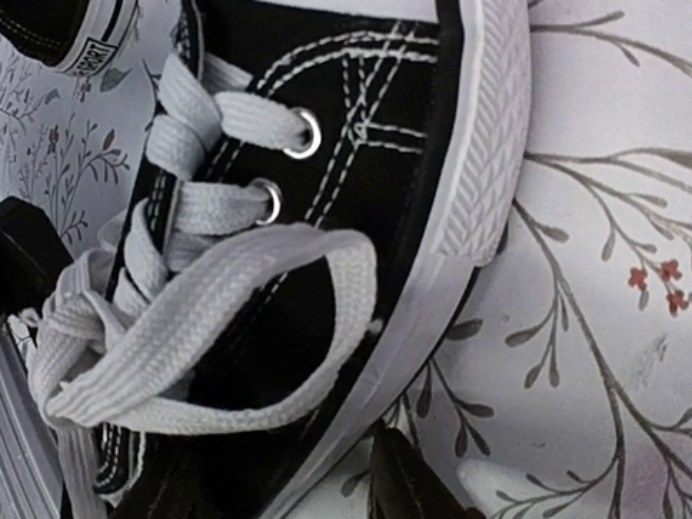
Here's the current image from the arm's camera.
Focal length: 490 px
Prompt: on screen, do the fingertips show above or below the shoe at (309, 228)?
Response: below

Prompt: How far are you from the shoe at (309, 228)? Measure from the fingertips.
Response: 5.1 cm

